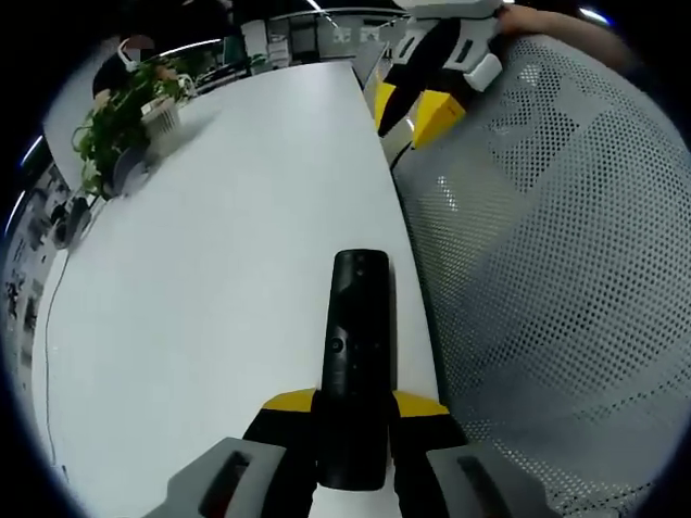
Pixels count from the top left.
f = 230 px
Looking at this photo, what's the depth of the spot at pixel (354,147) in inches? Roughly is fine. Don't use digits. Ten inches
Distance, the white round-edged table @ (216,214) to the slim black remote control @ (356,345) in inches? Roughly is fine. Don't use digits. Eight inches
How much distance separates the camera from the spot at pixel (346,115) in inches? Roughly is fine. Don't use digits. Thirteen inches
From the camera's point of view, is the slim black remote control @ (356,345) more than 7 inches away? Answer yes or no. No
